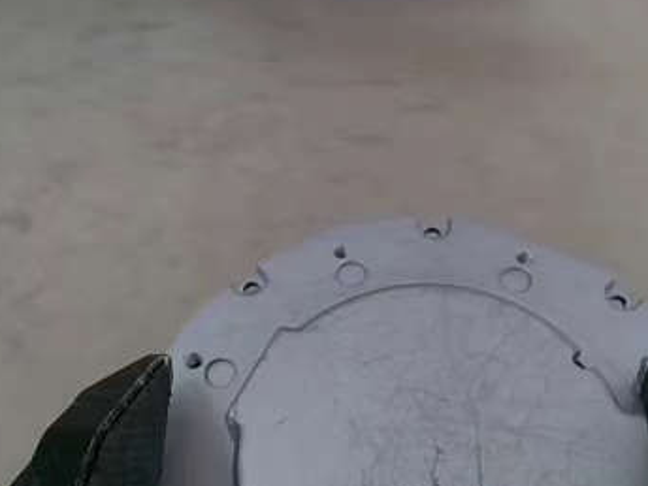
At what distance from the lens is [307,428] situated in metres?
0.098

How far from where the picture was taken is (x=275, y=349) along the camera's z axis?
0.106 metres

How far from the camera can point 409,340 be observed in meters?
0.105

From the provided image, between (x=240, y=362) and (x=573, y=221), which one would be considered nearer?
(x=240, y=362)

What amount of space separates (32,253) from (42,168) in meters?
0.025

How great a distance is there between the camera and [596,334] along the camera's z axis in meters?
0.106

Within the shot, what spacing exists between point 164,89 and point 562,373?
0.134 metres

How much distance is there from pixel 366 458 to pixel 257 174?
9.7 cm

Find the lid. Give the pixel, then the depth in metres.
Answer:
[437,462], 0.094 metres

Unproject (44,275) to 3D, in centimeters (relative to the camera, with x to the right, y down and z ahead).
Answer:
(-6.2, 0.7, 16.4)

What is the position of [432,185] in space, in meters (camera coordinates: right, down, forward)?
(0.025, -0.014, 0.174)

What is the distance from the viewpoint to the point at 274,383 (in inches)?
4.03

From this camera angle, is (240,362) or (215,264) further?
(215,264)

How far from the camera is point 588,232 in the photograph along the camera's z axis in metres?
0.165

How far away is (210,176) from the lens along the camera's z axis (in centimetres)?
17.8

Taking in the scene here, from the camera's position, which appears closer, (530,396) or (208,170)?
(530,396)

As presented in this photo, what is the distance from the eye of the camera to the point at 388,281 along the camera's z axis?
0.112m

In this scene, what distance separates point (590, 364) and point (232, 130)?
112 mm
